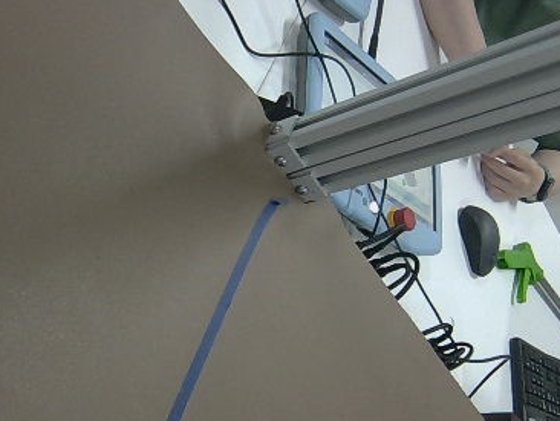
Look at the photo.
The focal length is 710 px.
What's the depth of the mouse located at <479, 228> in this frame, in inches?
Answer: roughly 41.6 in
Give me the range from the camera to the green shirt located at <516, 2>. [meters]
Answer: roughly 1.241 m
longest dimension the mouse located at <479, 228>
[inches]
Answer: roughly 4.0 in
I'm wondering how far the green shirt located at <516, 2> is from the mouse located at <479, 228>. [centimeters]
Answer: roughly 46.7 cm
